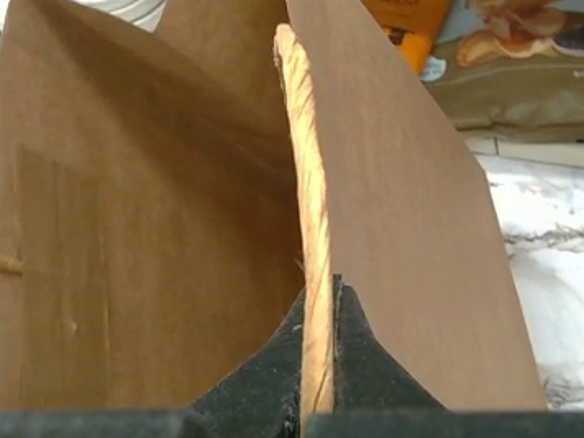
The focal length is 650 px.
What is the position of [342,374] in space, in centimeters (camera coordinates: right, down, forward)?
(0.7, 2.2, 9.2)

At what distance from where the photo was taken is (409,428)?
0.033m

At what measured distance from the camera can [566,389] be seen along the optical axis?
0.420 m

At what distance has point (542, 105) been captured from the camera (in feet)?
1.490

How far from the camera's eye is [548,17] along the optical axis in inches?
18.59

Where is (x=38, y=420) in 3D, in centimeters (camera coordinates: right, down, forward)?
(-1.4, 1.1, 3.6)

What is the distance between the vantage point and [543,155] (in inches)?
18.95

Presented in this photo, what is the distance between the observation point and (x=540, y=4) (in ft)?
1.577

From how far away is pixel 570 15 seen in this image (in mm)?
465

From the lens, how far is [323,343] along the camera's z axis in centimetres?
10.5

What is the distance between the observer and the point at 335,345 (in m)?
0.105

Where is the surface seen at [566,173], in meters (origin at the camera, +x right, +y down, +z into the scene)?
(0.216, -0.036, 0.486)
